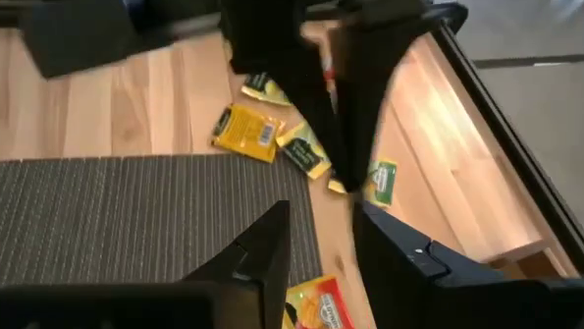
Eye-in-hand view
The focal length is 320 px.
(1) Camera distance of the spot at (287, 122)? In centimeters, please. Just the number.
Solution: 39.8
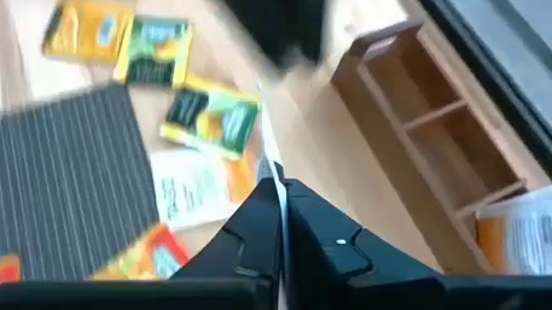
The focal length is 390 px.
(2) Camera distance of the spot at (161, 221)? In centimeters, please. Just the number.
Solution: 31.5
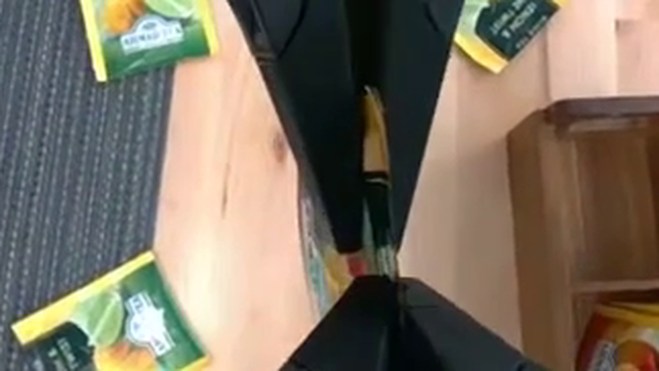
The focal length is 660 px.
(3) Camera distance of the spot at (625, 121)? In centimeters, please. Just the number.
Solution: 30.8
